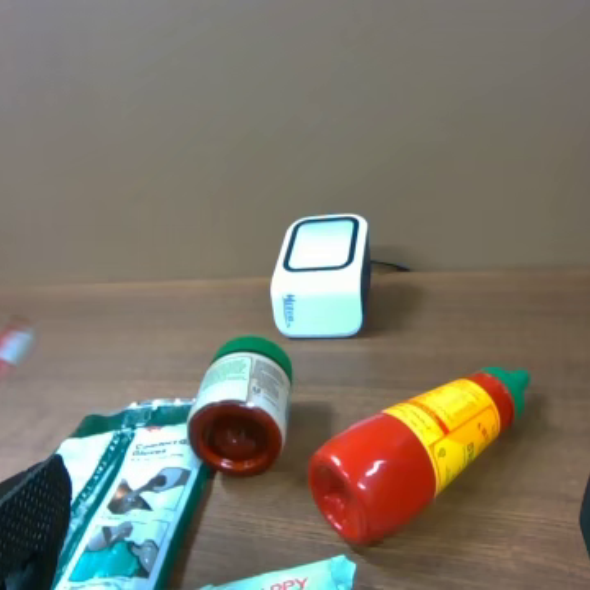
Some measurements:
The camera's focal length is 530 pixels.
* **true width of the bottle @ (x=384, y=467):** 2.0 in
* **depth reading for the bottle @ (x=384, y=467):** 10.9 in
